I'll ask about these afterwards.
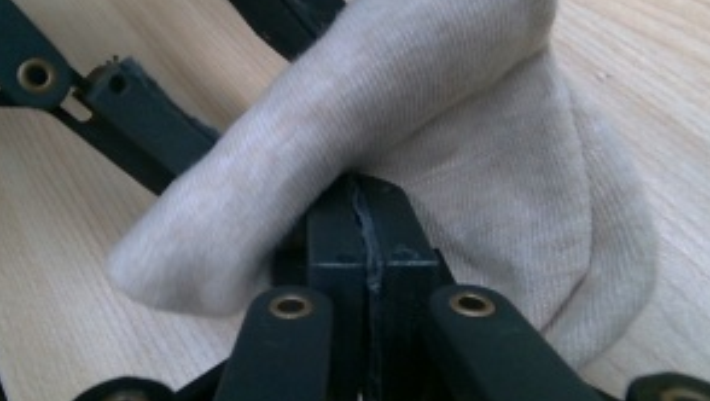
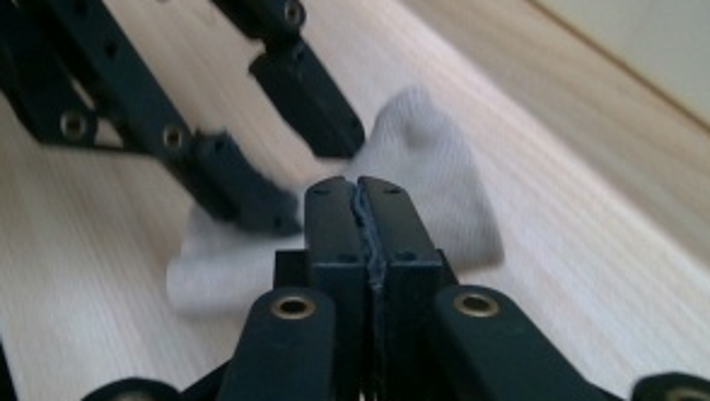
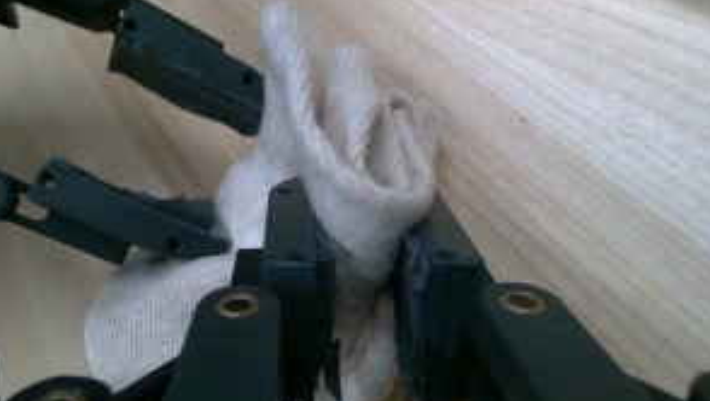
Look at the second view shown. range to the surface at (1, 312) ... 168 millimeters
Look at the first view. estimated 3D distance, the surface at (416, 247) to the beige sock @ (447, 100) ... 24 millimeters
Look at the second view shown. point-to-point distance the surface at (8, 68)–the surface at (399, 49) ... 154 millimeters
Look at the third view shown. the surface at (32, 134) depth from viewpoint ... 196 millimeters
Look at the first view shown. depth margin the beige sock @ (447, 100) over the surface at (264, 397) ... 28 millimeters
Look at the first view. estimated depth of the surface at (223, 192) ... 72 millimeters
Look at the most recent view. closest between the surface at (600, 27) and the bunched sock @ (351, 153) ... The bunched sock @ (351, 153)
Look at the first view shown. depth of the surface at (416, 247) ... 69 millimeters
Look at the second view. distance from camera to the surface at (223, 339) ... 162 millimeters
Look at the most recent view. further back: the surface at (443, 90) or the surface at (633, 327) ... The surface at (443, 90)
